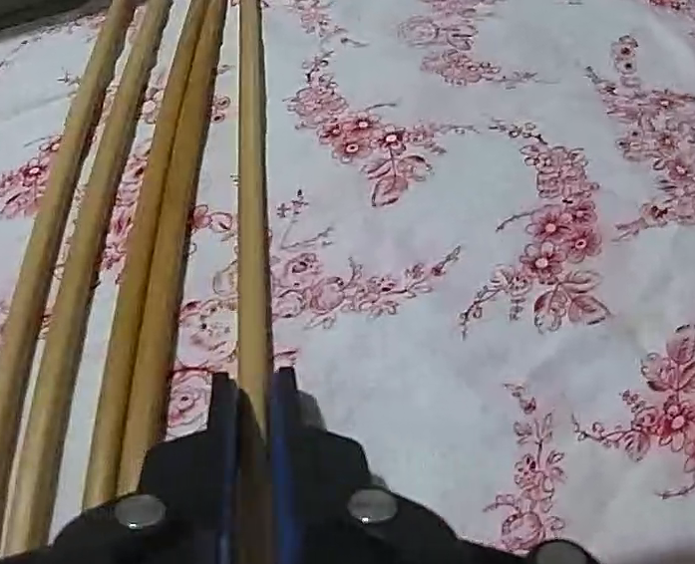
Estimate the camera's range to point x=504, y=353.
Maybe 13.6 cm.
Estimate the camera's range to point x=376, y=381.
Maybe 13.3 cm.
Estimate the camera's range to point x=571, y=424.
Maybe 12.6 cm.
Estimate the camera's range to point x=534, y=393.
Maybe 13.0 cm.
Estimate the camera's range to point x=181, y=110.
Maybe 17.6 cm.
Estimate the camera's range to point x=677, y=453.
Maybe 12.1 cm.
